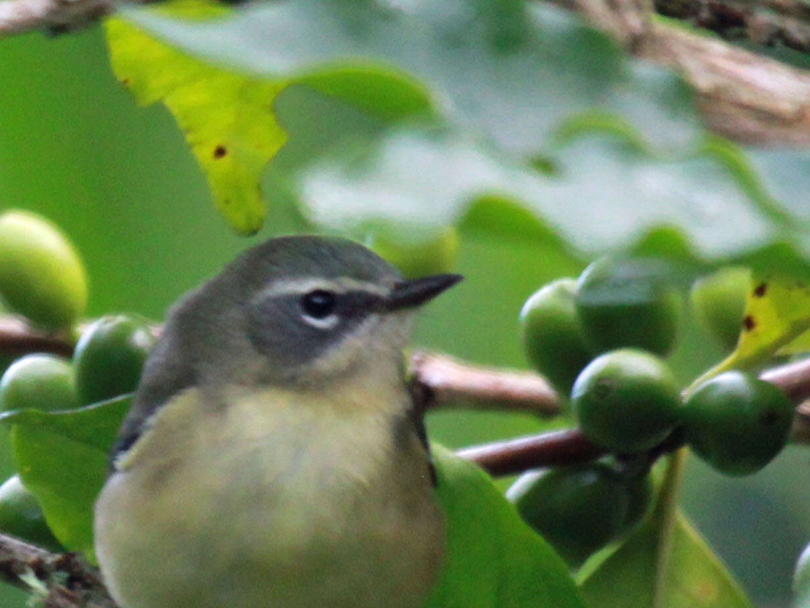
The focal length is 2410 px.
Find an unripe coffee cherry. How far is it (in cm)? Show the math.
Position in the image: (573, 506)
Edges: (506, 495), (628, 516)
Size in pixels = √((628 - 506)² + (516 - 495)²) = 124 px
True size ≈ 1.9 cm
Distance = focal length · true size / size in pixels = 2410 · 1.9 / 124 = 36.9 cm
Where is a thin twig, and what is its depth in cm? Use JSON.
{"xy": [789, 378], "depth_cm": 38.3}
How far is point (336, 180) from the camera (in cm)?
21.9
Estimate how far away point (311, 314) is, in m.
0.461
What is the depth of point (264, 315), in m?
0.462
